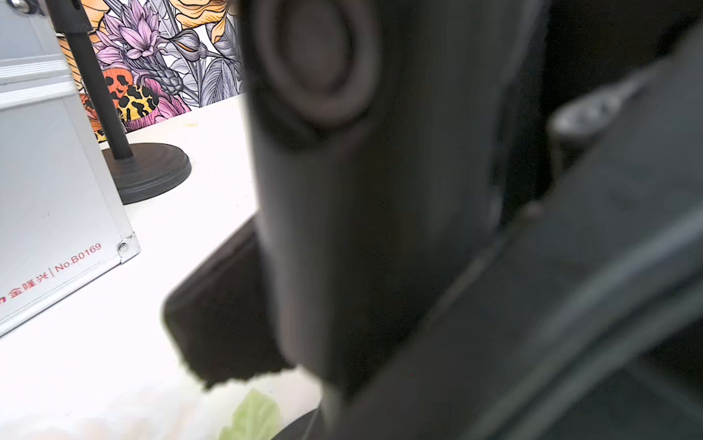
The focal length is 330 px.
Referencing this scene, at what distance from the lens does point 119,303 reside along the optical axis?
22.5 cm

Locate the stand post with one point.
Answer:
(372,234)

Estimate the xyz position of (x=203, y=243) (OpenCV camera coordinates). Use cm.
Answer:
(-11.7, 1.7, 27.6)

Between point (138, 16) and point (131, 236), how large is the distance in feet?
1.353

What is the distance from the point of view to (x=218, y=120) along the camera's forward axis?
52.6 cm

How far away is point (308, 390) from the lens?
0.564 feet

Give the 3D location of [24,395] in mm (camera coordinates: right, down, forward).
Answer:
(-159, 80, 177)

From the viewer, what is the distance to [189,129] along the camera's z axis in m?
0.487

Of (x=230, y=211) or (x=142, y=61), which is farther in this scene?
(x=142, y=61)

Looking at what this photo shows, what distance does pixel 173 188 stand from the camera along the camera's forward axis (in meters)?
0.353

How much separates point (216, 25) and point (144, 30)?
0.147 meters

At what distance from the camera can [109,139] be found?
0.343 metres

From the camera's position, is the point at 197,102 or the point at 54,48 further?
the point at 197,102

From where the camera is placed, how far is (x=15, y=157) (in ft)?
0.615

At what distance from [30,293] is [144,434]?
11.6 cm

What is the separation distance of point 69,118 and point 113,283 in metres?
0.101

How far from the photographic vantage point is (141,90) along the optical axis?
534mm

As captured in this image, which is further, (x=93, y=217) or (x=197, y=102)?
(x=197, y=102)
